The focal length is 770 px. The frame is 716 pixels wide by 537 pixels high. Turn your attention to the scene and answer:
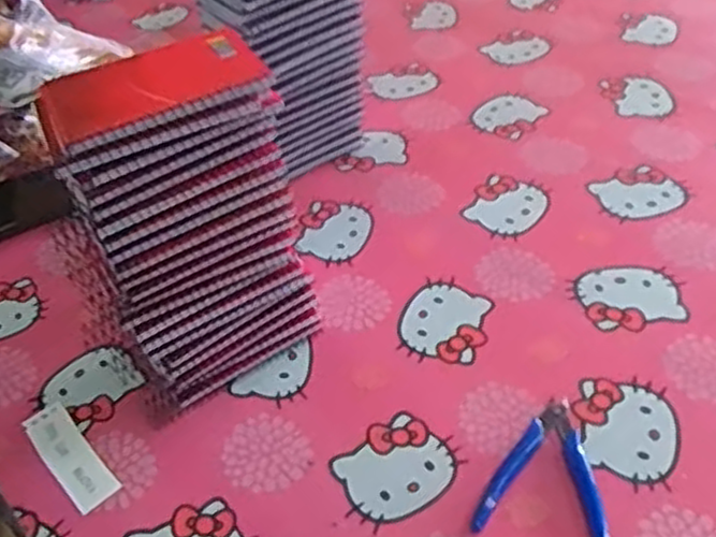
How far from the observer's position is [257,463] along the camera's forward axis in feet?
1.836

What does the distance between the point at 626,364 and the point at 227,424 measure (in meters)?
0.308

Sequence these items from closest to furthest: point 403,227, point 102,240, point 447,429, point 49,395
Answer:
1. point 102,240
2. point 447,429
3. point 49,395
4. point 403,227

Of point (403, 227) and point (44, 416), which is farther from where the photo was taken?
point (403, 227)

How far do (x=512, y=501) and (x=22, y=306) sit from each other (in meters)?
0.465

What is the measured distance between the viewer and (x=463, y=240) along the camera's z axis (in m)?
0.709

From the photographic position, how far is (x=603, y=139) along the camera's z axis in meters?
0.805

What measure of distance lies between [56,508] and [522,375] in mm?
354

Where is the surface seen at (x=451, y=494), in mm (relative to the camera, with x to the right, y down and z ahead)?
(64, 155, 528)

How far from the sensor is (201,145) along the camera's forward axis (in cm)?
49.1

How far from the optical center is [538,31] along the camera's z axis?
3.235 ft

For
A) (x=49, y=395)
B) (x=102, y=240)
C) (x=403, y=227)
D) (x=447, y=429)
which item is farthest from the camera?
(x=403, y=227)

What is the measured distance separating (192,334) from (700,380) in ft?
1.241

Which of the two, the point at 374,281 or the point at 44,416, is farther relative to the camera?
the point at 374,281

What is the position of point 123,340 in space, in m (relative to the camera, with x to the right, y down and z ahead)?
(-0.164, 0.051, 0.540)

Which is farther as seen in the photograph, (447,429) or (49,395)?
(49,395)

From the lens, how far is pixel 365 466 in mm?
551

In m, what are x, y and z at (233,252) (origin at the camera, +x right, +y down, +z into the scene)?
(-0.088, -0.011, 0.545)

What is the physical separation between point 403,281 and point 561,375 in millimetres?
160

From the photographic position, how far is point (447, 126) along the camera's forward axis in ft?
2.787

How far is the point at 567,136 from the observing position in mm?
811

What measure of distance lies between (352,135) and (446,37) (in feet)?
0.918

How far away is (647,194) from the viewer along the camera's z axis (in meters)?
0.731
